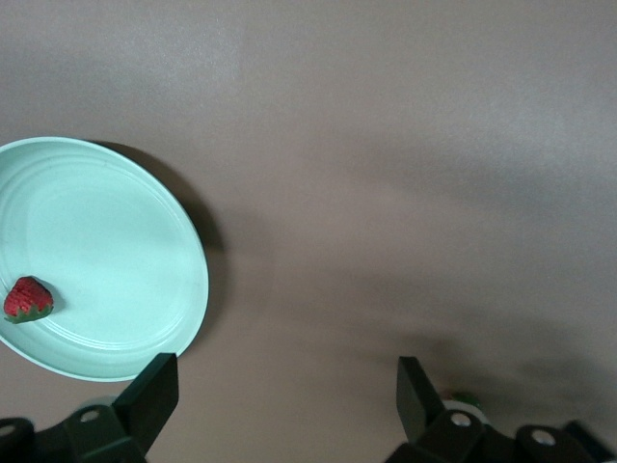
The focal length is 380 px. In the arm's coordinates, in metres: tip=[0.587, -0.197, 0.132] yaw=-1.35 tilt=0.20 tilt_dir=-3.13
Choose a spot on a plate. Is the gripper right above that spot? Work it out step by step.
Plate: pixel (146, 289)
Going straight down, the gripper lands at: (305, 266)
Offset right in the picture: about -0.130 m
Offset up in the picture: about -0.018 m
Picture right, in the arm's axes = (cos(yaw), sin(yaw)) = (cos(-1.35), sin(-1.35)) = (0.219, -0.976)
Picture up, in the arm's axes = (-sin(yaw), cos(yaw)) = (0.976, 0.219)
Move = offset right * picture right + offset up * picture up = -0.130 * (0.219, -0.976) + (-0.018) * (0.976, 0.219) = (-0.046, 0.123) m
Target = tip + move = (0.587, -0.197) + (-0.046, 0.123) = (0.541, -0.074) m
Length of the move = sqrt((-0.046)^2 + 0.123^2) = 0.131 m
Lined up (within 0.02 m)? 0.131 >= 0.02, so no
